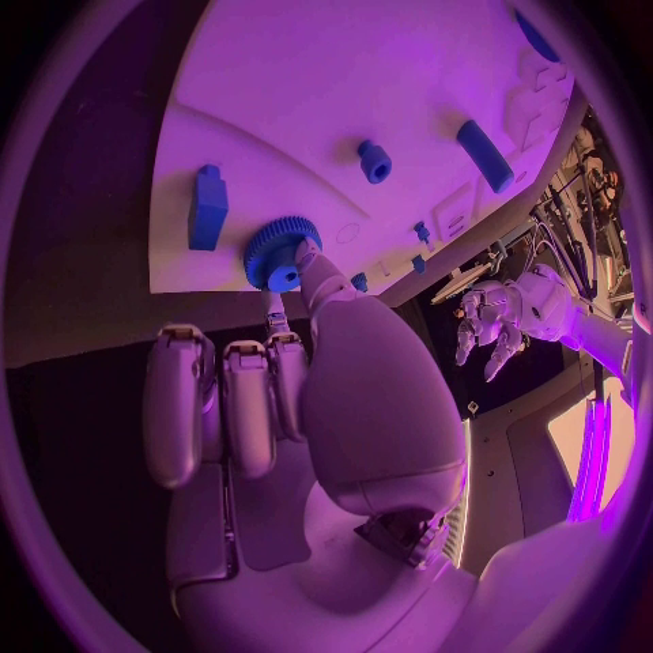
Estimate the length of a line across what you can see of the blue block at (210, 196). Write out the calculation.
Actual size ≈ 3.1 cm
Edges: (202, 251), (216, 166)
Size in the image = √((216 − 202)² + (251 − 166)²) = 86 px
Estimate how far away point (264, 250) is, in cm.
11.2
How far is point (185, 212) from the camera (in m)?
0.073
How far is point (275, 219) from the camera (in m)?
0.107
